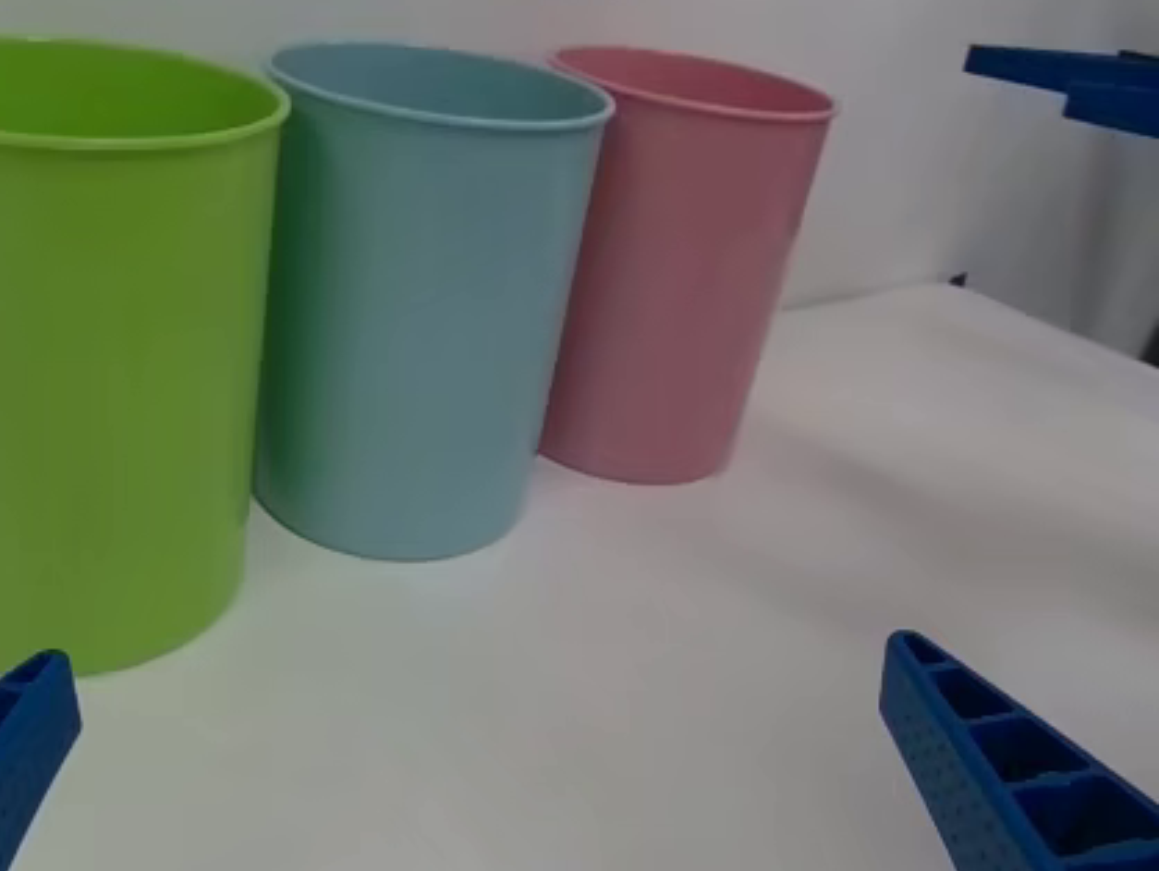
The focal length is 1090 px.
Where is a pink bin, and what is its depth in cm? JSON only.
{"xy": [675, 262], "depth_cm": 57.1}
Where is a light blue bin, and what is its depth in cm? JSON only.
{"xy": [425, 309], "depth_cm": 47.6}
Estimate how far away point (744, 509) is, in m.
0.620
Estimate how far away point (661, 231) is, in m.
0.565
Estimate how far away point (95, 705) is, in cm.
42.5
